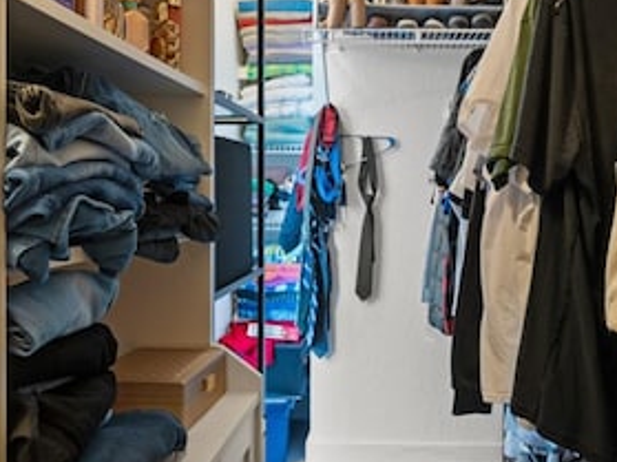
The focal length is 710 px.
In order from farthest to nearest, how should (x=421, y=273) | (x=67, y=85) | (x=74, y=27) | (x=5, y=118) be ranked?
(x=421, y=273), (x=67, y=85), (x=74, y=27), (x=5, y=118)

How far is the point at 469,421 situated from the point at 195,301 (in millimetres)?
1869

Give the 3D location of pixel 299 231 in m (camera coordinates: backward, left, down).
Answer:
(-3.01, 0.03, 0.00)

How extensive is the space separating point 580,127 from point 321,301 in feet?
6.31

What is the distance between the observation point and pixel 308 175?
2892 mm

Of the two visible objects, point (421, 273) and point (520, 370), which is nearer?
point (520, 370)

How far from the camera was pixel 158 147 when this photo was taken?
1138 millimetres

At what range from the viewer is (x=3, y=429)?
0.73 meters

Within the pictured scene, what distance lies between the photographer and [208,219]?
1.31m

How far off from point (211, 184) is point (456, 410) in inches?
33.1

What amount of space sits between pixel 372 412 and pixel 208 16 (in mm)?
2046

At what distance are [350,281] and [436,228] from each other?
49 cm

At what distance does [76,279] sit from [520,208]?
0.92 metres

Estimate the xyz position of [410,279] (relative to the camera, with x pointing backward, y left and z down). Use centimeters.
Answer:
(-298, -44, 21)

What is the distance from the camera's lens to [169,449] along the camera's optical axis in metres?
1.01

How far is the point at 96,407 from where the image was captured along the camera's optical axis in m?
0.89

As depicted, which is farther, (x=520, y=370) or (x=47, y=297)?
(x=520, y=370)

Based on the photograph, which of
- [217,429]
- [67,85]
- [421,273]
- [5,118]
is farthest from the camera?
[421,273]

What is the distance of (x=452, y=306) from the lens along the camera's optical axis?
256 cm

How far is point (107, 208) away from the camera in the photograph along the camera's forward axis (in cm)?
85

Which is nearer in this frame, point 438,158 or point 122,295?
point 122,295

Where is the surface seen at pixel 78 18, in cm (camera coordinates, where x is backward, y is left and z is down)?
(-88, 27, -25)

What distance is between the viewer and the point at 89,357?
3.08 feet
